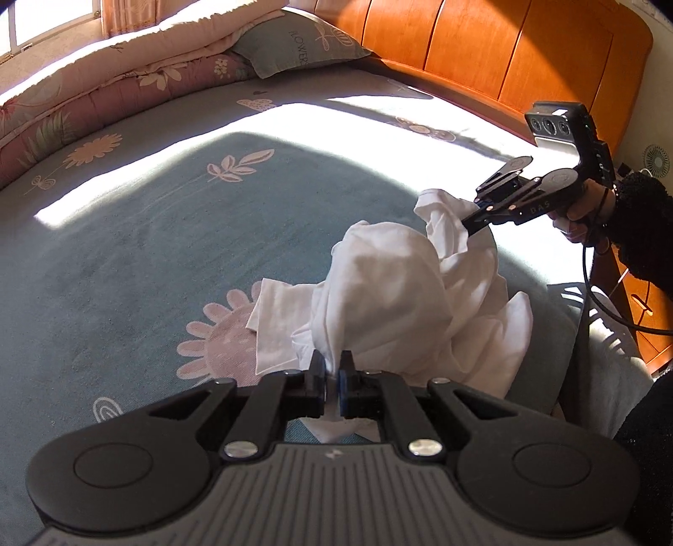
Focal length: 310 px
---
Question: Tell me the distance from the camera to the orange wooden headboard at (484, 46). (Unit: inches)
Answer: Around 24.6 in.

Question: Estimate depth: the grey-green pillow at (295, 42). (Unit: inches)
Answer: The grey-green pillow at (295, 42) sits about 27.9 in away.

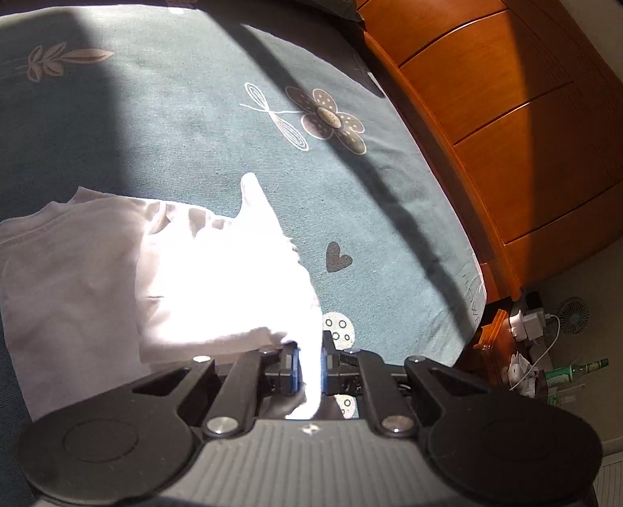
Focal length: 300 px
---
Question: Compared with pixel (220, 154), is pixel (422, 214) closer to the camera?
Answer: No.

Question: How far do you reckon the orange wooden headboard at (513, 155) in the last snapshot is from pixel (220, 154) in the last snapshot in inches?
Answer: 23.9 in or so.

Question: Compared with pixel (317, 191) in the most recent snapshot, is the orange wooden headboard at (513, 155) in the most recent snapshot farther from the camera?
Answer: Yes.

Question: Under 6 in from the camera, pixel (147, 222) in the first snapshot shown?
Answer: No.

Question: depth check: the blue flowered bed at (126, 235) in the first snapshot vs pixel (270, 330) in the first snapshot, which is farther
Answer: It would be the blue flowered bed at (126, 235) in the first snapshot.

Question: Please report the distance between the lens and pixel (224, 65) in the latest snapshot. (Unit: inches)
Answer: Pixel (224, 65) in the latest snapshot sits about 13.4 in away.

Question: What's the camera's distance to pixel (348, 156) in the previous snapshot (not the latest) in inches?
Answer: About 19.5 in.

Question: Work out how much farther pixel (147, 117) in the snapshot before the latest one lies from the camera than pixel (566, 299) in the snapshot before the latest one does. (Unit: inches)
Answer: 9.1 in.

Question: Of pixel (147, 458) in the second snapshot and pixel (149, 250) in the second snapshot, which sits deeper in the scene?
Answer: Farther: pixel (149, 250) in the second snapshot

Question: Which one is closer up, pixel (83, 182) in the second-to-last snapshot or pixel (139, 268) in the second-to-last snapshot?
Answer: Pixel (139, 268) in the second-to-last snapshot is closest.

